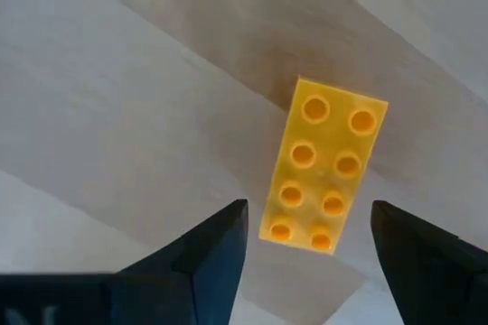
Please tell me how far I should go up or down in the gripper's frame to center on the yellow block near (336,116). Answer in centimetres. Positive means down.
-3.3
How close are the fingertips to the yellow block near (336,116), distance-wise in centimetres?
3.5
